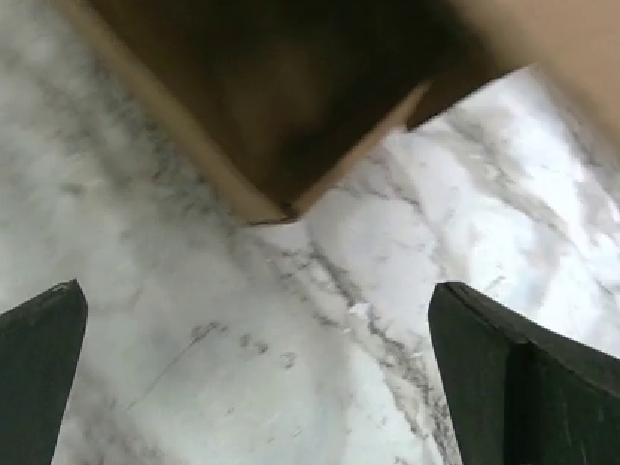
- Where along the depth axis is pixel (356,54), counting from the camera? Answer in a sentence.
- Pixel (356,54) has a depth from the camera of 9.5 in.
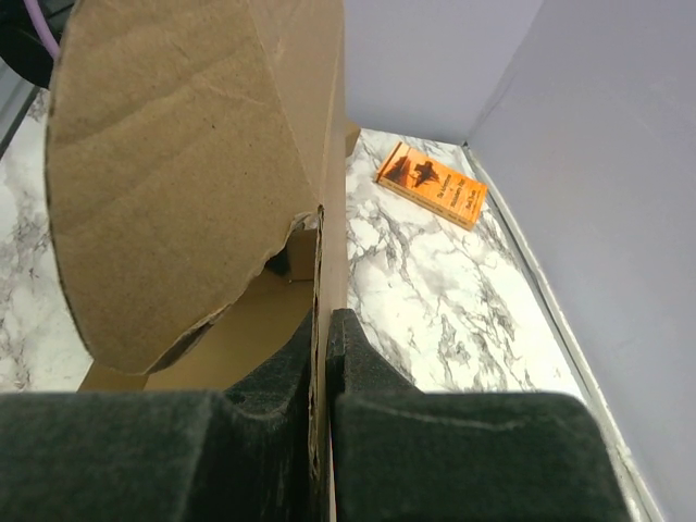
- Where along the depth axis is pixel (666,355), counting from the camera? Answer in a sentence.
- Pixel (666,355) has a depth from the camera of 19.0 in.
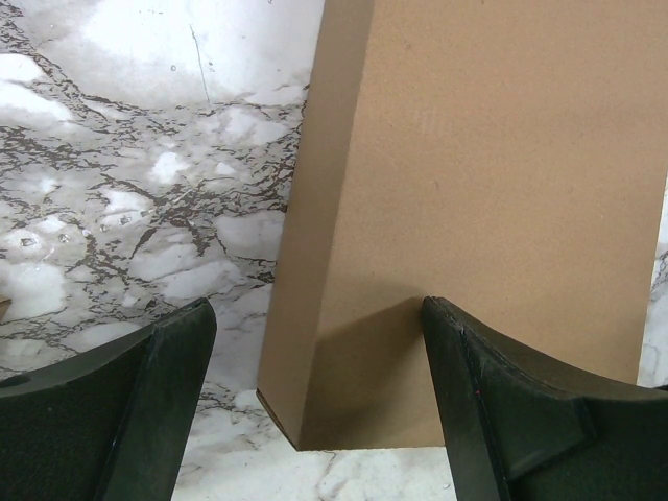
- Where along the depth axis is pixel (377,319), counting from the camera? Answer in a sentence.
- Pixel (377,319) has a depth from the camera of 5.7 in.
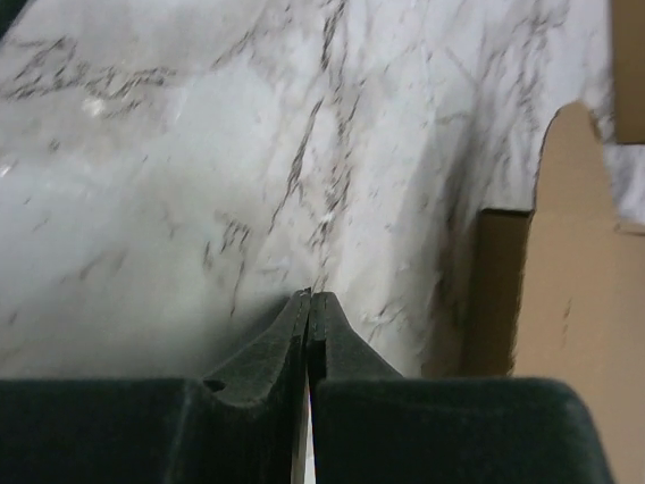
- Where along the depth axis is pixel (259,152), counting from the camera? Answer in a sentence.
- Pixel (259,152) has a depth from the camera of 5.4 in.
